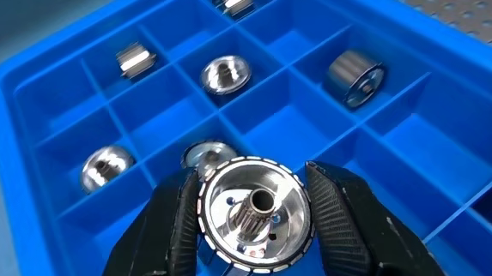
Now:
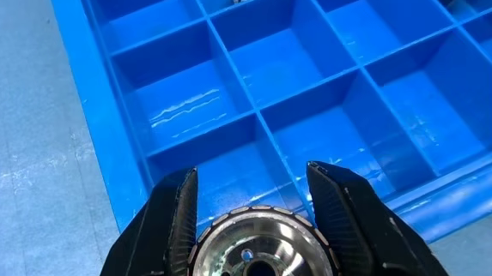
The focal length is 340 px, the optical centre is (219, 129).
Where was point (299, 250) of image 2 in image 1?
moved
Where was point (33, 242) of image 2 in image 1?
out of view
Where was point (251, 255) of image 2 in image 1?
moved
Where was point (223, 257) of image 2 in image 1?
moved
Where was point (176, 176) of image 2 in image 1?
on the gripper
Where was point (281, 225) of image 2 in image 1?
moved
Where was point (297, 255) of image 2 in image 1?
moved
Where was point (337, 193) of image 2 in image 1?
on the gripper
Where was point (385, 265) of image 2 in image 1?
on the gripper
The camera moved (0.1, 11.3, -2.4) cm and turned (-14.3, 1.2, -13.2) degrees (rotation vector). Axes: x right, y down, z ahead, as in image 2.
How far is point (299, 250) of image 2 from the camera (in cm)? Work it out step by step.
In image 1: it moved, so can't triangulate
Depth by eye ≈ 8.4 cm
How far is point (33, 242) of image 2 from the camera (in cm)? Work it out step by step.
In image 1: out of view, so can't triangulate
Depth by eye ≈ 16.7 cm
